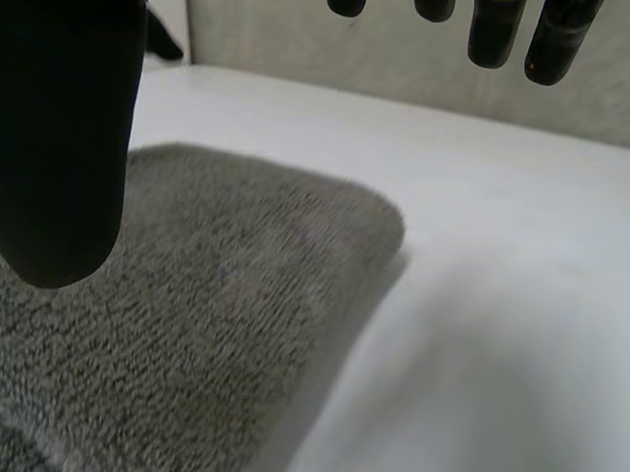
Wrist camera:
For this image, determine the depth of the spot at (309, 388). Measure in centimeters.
That's 22.0 centimeters.
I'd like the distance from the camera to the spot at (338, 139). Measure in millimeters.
Maybe 540 millimeters.
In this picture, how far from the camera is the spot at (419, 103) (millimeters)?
It's roughly 705 millimeters from the lens.
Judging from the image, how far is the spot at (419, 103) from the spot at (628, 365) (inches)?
I get 21.0 inches.
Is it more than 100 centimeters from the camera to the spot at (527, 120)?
No
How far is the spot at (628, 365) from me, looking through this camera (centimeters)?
23.7 centimeters, roughly.
